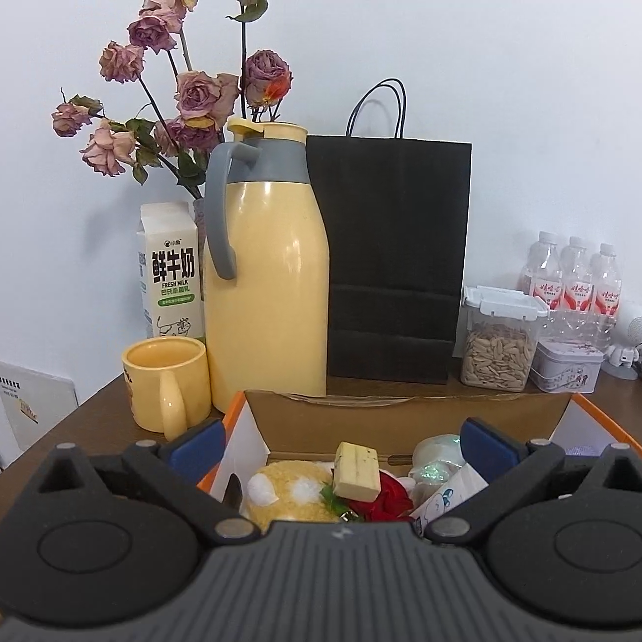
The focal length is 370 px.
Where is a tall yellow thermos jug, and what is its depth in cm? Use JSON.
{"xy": [265, 250], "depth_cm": 33.2}
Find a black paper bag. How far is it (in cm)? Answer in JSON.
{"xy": [394, 199], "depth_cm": 44.4}
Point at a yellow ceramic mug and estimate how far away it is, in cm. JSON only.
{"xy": [166, 371], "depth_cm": 32.0}
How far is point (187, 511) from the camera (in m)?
0.062
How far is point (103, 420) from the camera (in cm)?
34.8
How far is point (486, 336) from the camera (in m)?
0.463
